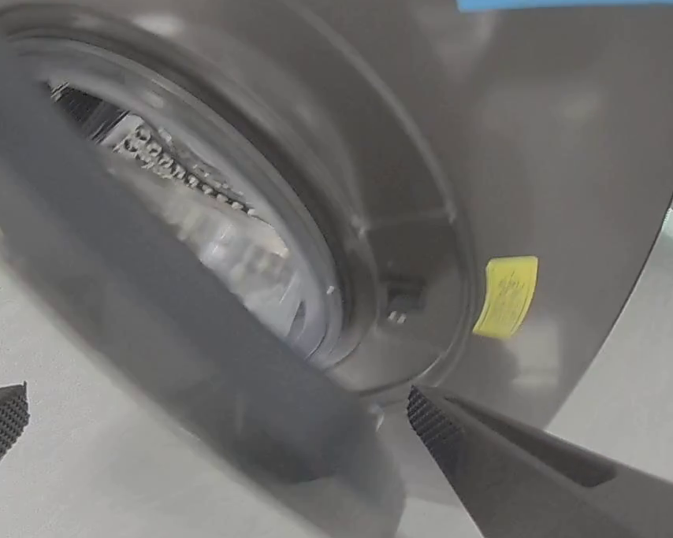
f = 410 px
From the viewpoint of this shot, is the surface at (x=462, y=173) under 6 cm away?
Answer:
No.
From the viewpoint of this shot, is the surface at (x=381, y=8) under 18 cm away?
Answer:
Yes.
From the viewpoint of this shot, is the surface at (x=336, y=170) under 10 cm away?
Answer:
No.
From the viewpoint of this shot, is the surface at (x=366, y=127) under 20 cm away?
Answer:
Yes.
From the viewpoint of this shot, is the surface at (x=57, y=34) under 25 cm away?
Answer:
Yes.
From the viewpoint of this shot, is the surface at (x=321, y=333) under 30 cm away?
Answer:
Yes.
